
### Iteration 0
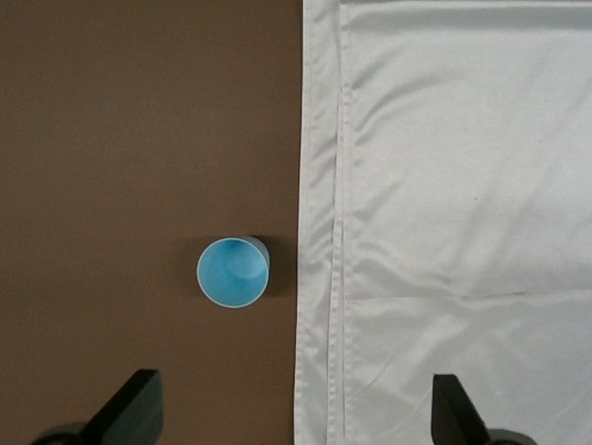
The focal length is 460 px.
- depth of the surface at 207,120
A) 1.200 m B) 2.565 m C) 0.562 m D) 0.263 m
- C
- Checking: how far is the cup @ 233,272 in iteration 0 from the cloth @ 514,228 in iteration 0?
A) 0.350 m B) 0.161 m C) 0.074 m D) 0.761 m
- A

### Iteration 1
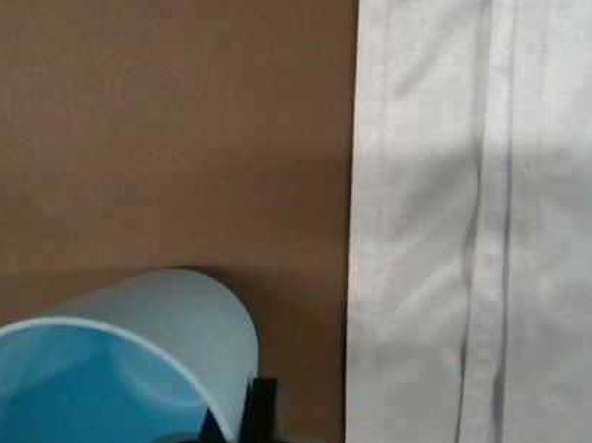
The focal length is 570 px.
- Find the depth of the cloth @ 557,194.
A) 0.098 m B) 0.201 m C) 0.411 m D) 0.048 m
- B
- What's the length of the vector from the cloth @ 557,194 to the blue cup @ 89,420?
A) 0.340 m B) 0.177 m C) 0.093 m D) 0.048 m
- B
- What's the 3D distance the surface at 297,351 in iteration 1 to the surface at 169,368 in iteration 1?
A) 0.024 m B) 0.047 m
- B
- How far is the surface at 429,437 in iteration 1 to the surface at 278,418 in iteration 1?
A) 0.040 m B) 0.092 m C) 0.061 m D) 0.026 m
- B
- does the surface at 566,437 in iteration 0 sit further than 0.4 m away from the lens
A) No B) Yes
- B
